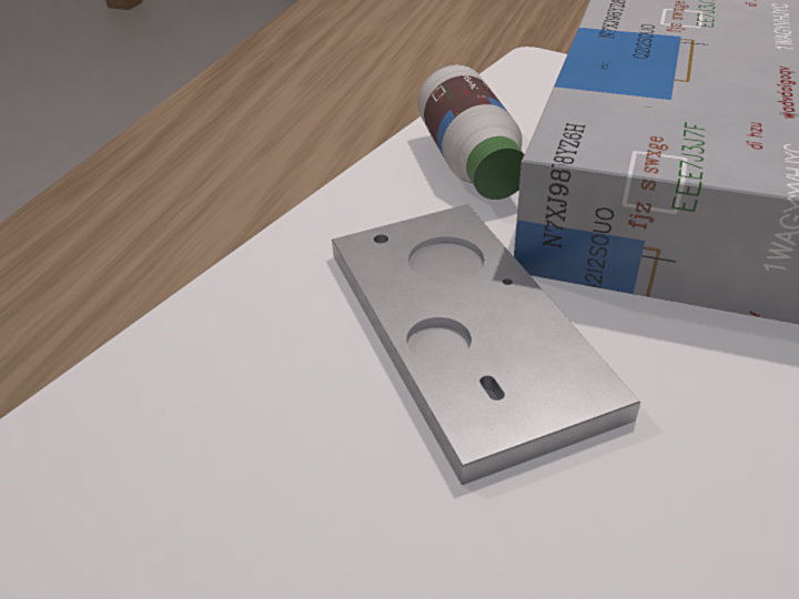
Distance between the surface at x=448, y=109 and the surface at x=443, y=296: 5.0 inches
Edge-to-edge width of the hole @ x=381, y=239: 0.3 inches
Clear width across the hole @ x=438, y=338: 1.0 inches
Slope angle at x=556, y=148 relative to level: 0°
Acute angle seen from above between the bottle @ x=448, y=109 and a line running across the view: 77°
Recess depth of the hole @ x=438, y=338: 0.2 inches
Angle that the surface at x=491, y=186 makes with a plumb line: 0°
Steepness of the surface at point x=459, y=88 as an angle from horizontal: 12°
